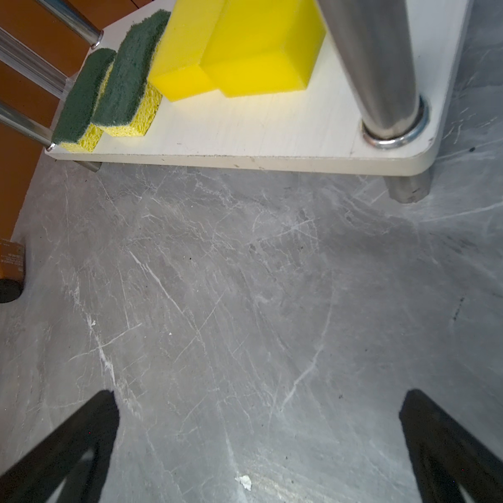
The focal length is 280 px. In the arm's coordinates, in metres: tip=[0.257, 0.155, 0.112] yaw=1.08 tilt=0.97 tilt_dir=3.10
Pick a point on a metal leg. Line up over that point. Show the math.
Metal leg: pixel (408, 189)
Going straight down, the gripper lands at: (348, 384)
Gap right in the picture ~ 0.054 m
Gap up in the picture ~ 0.103 m
Picture right, in the arm's axes = (cos(yaw), sin(yaw)) = (cos(1.08), sin(1.08)) = (0.471, 0.882)
Picture up, in the arm's axes = (-sin(yaw), cos(yaw)) = (-0.882, 0.471)
Move = gap right * picture right + gap up * picture up = 0.054 * (0.471, 0.882) + 0.103 * (-0.882, 0.471) = (-0.065, 0.096) m
Target = tip + move = (0.257, 0.155) + (-0.065, 0.096) = (0.192, 0.251) m
Distance to move = sqrt((-0.065)**2 + 0.096**2) = 0.116 m
Already lined up (within 0.02 m)? 0.116 >= 0.02, so no
